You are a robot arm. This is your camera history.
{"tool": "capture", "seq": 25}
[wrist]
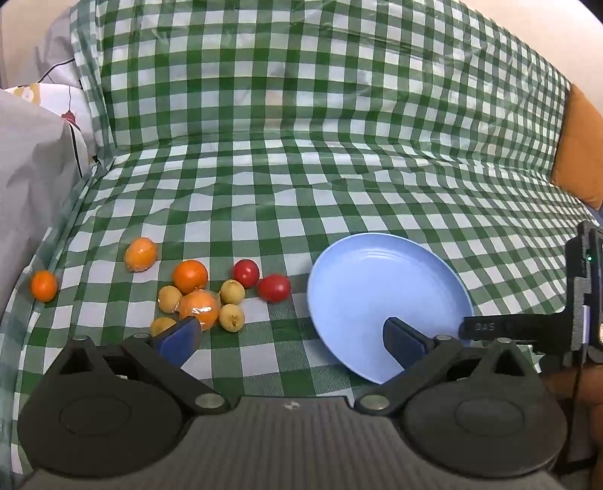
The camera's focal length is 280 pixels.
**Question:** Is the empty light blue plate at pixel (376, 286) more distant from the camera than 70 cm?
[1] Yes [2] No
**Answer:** 2

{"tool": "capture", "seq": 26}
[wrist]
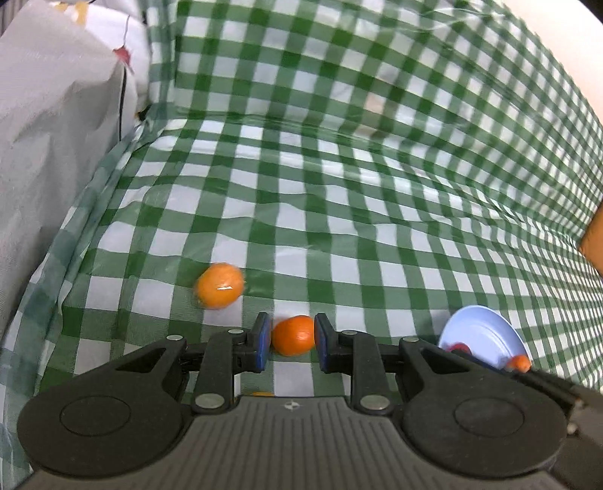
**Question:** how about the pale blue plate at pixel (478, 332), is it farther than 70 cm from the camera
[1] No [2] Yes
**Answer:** 1

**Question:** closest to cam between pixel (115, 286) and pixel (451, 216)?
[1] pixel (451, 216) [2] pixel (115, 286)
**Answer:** 2

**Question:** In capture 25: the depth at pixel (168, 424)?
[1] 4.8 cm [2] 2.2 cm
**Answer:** 1

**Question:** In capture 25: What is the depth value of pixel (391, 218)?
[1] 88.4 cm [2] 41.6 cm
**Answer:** 2

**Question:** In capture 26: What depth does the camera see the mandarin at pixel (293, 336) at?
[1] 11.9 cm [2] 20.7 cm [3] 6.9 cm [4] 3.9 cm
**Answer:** 2

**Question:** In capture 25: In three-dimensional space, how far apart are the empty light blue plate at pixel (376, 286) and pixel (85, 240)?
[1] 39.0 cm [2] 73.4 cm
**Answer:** 1

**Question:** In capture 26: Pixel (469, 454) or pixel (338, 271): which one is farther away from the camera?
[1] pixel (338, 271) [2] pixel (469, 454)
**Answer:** 1

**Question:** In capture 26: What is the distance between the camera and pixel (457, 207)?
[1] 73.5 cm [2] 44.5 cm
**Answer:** 2

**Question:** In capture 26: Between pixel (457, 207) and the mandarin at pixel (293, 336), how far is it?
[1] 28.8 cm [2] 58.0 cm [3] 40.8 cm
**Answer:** 3

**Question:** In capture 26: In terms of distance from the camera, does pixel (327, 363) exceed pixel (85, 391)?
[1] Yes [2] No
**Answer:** 1

